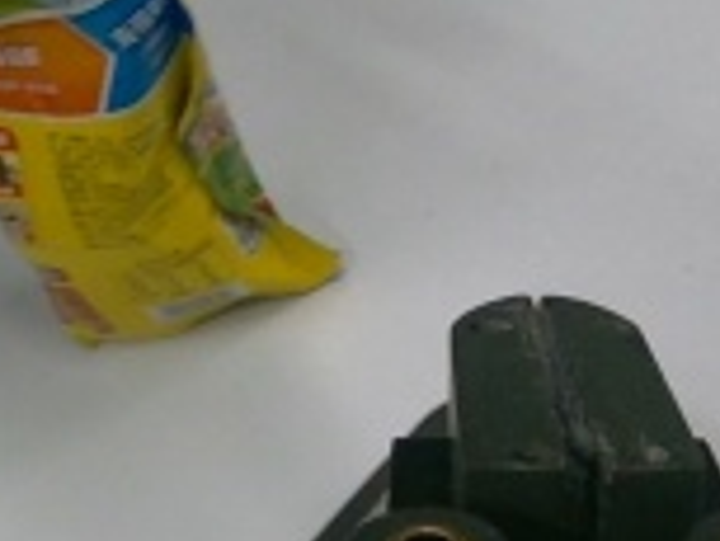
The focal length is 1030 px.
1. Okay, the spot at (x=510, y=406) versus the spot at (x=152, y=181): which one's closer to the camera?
spot at (x=510, y=406)
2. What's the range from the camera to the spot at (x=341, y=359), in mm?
331
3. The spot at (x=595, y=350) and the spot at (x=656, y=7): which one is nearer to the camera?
spot at (x=595, y=350)
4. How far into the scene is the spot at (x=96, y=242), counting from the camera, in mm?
310
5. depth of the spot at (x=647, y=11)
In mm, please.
394
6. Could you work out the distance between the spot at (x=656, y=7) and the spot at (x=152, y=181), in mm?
212
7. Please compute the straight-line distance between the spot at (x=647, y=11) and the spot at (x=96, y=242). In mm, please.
225
